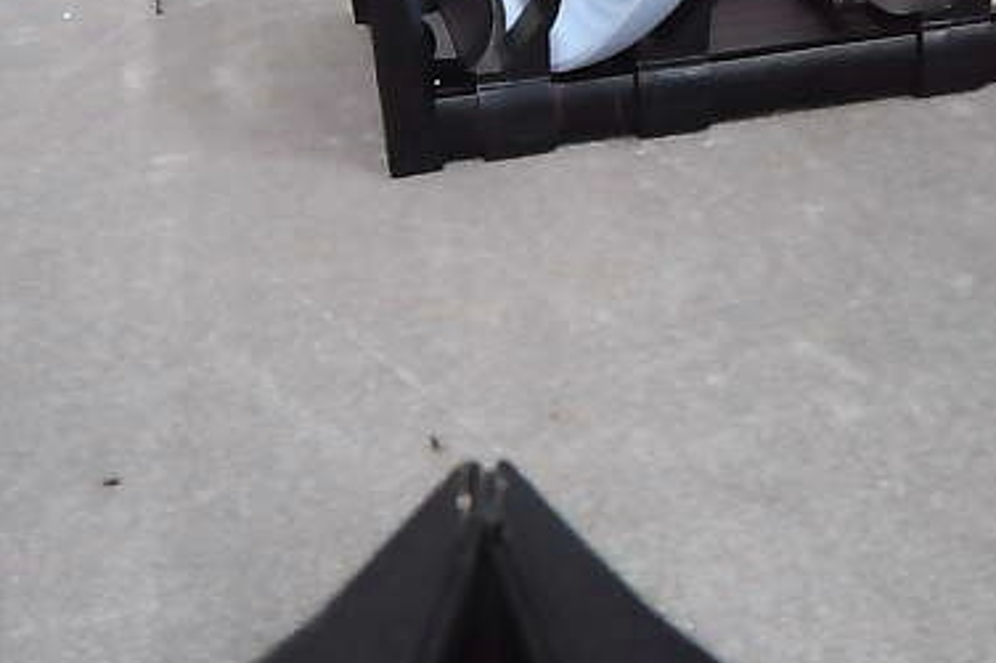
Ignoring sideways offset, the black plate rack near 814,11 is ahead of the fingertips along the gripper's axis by three hundred twenty-one millimetres.
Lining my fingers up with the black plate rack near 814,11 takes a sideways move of one hundred fifteen millimetres to the right.
